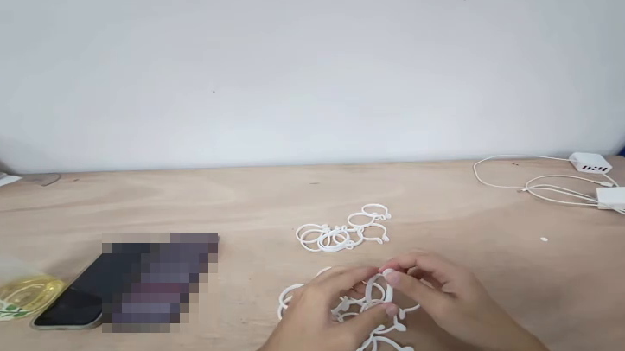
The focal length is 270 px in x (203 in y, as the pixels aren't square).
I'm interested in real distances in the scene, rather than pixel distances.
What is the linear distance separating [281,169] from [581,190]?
0.61 metres

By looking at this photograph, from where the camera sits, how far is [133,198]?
0.57m

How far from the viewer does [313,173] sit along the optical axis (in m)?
0.59

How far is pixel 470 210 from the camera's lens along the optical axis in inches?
17.02

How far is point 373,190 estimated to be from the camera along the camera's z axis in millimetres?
512

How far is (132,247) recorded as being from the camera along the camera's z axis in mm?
397

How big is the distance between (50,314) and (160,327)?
0.526ft

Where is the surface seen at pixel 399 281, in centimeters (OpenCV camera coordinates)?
(7.9, 12.8, 22.7)

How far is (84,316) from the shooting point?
12.94 inches

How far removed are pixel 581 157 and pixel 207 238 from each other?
0.78 metres

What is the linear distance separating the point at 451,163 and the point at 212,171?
55.2 cm

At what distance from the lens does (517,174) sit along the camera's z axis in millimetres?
521

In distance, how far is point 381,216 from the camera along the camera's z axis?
431 millimetres

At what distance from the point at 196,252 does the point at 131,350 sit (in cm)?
15.2

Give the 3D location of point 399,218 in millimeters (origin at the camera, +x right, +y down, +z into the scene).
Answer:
(146, 96, 426)

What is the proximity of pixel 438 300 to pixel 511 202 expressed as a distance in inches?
14.25

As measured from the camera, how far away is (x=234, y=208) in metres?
0.51

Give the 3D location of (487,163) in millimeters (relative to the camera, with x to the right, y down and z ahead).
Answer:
(398, -35, 570)
